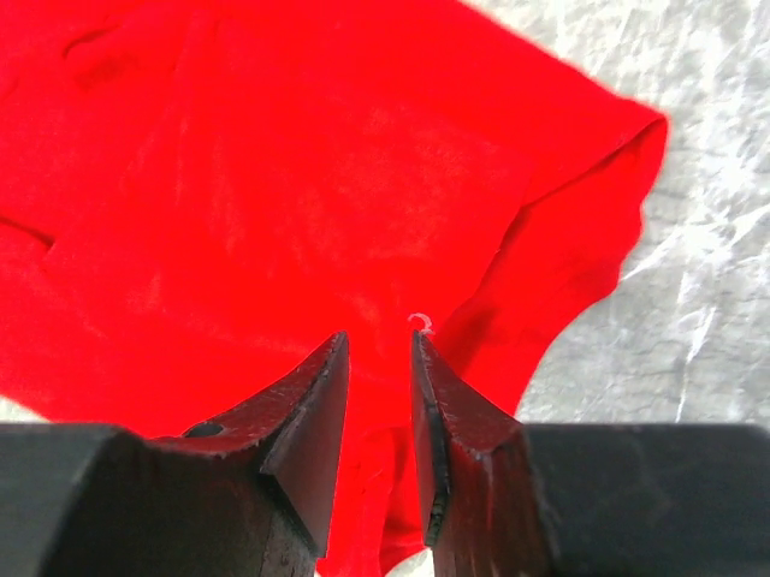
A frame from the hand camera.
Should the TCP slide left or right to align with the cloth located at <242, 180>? It's left for the cloth located at <242, 180>.
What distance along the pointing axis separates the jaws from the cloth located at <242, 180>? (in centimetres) 9.6 cm or so.
